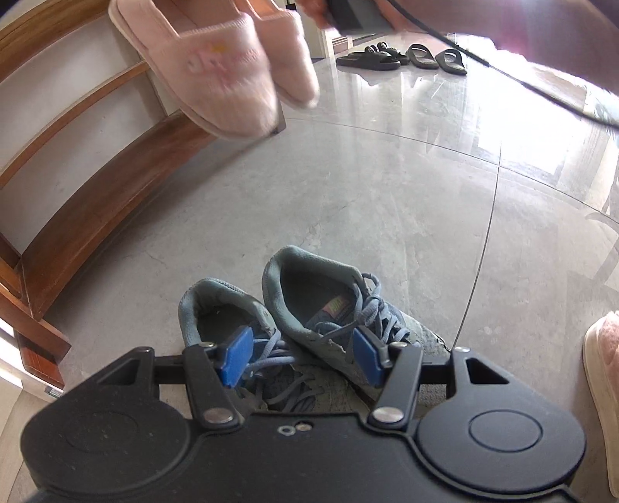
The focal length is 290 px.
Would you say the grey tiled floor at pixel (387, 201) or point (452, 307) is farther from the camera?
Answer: It's the grey tiled floor at pixel (387, 201).
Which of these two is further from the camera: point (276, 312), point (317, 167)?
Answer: Farther: point (317, 167)
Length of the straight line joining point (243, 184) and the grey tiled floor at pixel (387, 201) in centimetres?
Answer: It comes to 26.8 centimeters.
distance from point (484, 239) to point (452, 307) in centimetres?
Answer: Estimated: 12.9 centimeters.
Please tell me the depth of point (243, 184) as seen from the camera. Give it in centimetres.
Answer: It's roughly 52.8 centimeters from the lens.
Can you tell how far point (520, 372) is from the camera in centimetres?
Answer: 24.4 centimeters.
